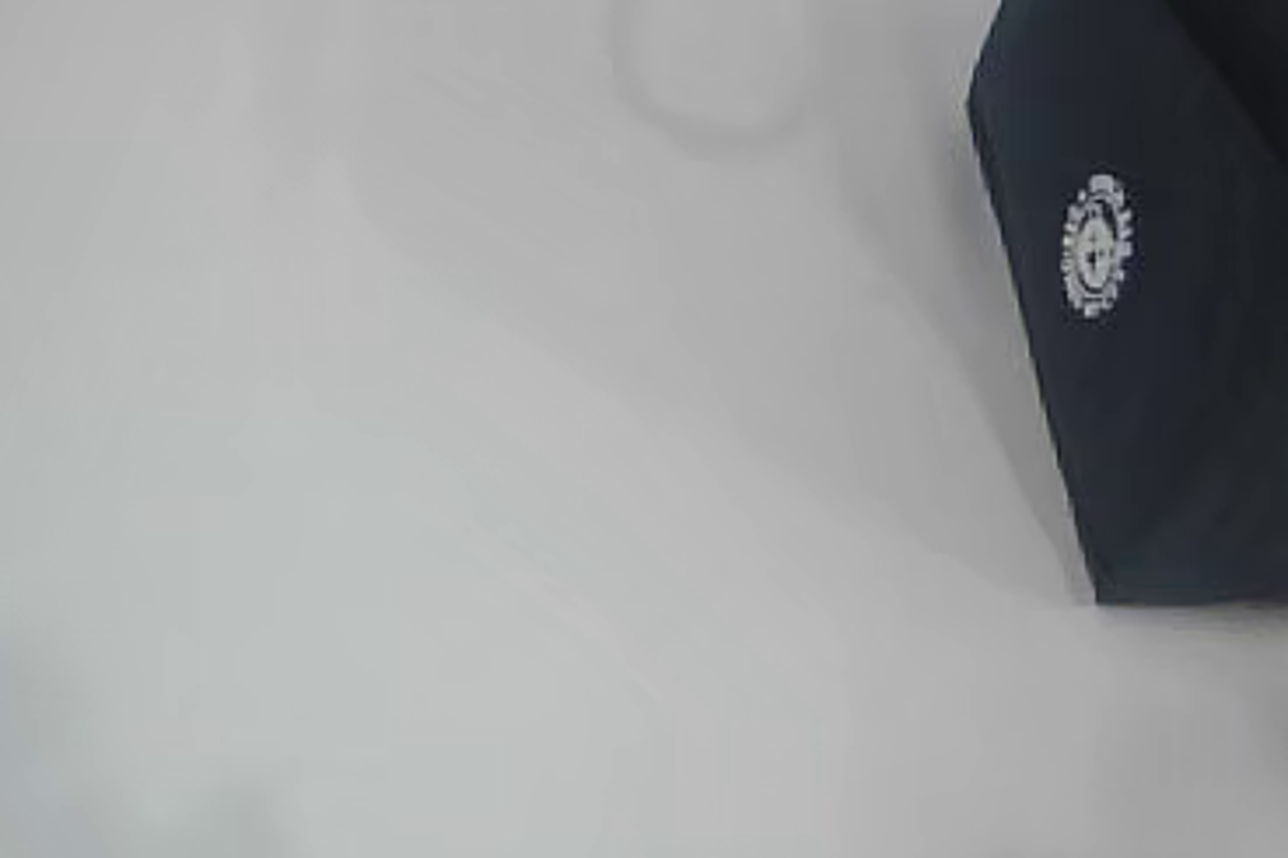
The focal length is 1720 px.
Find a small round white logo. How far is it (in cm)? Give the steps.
Location: (1104, 243)
Edge pixels: (1099, 176), (1099, 320)
Size in pixels = 320 − 176 = 144 px
Real size ≈ 3.3 cm
Distance from the camera = focal length × real size ÷ size in pixels = 1720 × 3.3 ÷ 144 = 39.4 cm
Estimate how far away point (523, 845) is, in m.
0.39
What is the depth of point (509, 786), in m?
0.40
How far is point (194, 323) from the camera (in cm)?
48.8
